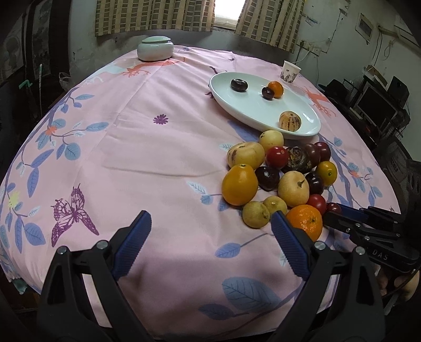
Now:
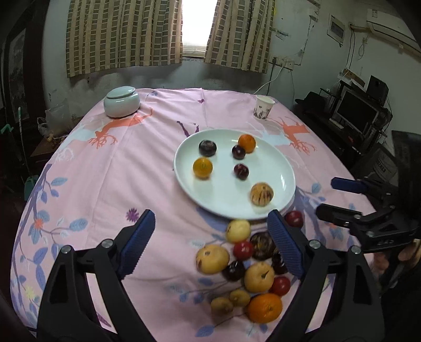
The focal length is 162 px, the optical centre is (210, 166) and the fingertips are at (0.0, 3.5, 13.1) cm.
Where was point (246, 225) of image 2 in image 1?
[280, 135]
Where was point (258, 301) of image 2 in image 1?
[297, 210]
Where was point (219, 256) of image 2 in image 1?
[256, 149]
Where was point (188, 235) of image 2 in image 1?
[219, 138]
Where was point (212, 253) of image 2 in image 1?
[247, 146]
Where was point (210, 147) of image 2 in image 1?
[242, 83]
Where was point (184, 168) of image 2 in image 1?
[218, 91]
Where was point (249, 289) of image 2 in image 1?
[285, 197]
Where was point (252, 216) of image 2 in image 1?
[285, 131]
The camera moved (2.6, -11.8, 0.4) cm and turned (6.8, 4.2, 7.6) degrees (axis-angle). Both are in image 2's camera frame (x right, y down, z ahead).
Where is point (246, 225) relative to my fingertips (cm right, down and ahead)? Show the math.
In image 1: (280, 135)
Lens distortion: too large to triangulate
Estimated depth ≈ 22.3 cm
Right of the camera ≈ 5.3 cm
Down from the camera ≈ 8.6 cm
Offset = (right, down, depth) - fingertips = (5.3, 8.6, 22.3) - (0.0, 3.5, 13.1) = (5.3, 5.1, 9.2) cm
Between the fingers? no
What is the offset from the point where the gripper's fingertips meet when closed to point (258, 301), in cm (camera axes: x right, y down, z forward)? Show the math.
In image 1: (297, 210)
Lens distortion: too large to triangulate
Estimated depth ≈ 14.3 cm
Right of the camera ≈ 6.0 cm
Down from the camera ≈ 16.7 cm
Offset = (right, down, depth) - fingertips = (6.0, 16.7, 14.3) - (0.0, 3.5, 13.1) = (6.0, 13.2, 1.2) cm
Between the fingers? no
